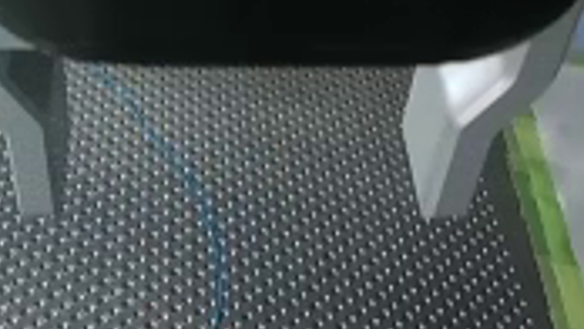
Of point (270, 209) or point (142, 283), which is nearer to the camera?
point (142, 283)

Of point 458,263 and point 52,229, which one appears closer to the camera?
point 52,229

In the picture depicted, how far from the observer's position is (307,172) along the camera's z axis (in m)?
0.996

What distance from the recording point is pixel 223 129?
101.5 cm

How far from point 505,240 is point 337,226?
16.3cm

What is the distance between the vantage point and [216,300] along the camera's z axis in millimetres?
846

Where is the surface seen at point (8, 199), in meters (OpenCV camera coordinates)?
(-0.248, 0.031, 0.872)

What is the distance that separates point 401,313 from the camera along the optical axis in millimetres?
887

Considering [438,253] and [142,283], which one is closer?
[142,283]

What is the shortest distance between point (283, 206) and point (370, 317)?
0.138 metres

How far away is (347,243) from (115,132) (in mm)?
244

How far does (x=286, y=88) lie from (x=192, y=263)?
28.7 cm

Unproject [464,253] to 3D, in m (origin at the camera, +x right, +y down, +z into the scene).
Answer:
(0.157, 0.081, 0.965)

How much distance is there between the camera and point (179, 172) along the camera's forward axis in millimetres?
951

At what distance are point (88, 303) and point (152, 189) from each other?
0.152 meters

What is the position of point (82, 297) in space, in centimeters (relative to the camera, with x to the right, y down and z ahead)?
(-16.9, 10.8, 81.4)

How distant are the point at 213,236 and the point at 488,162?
0.328 meters

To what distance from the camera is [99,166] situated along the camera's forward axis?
0.932 metres

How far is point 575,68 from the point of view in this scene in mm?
1261

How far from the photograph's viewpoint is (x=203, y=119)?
3.343 ft

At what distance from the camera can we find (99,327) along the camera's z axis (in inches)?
31.29
